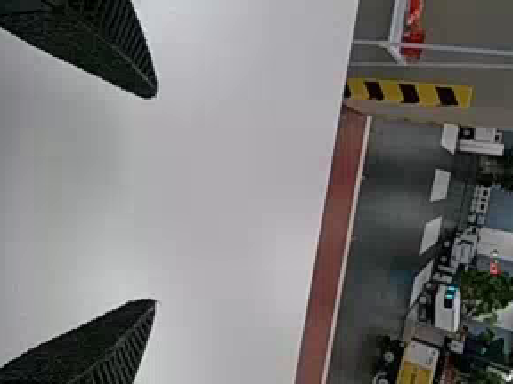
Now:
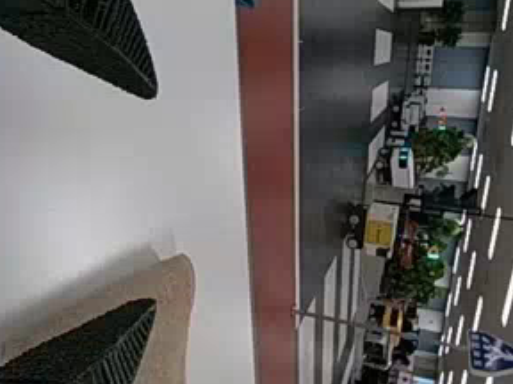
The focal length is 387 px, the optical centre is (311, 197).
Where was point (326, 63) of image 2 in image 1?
[384, 195]
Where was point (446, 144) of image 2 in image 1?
[496, 290]
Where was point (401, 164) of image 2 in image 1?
[446, 303]
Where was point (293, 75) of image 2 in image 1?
[351, 205]
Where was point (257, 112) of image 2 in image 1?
hidden
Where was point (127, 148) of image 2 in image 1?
[204, 371]
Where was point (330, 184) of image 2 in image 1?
[369, 314]
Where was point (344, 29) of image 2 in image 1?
[406, 167]
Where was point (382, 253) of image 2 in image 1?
out of view
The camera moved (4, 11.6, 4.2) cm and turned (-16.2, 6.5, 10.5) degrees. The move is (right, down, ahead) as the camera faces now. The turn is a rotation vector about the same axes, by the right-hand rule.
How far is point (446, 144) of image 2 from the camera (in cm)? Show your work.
Same point in image 1: (496, 290)
Lens distortion: small
Without the rotation = (496, 290) rotated by (16.2, -6.5, -10.5) degrees = (445, 149)
Shift in y = 149 - 144 = 5 px, too small to triangulate
Depth ≈ 904.6 cm
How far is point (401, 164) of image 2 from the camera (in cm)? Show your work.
Same point in image 1: (446, 303)
Lens distortion: small
Without the rotation = (446, 303) rotated by (16.2, -6.5, -10.5) degrees = (402, 169)
Shift in y = 169 - 164 = 5 px, too small to triangulate
Depth ≈ 734.2 cm
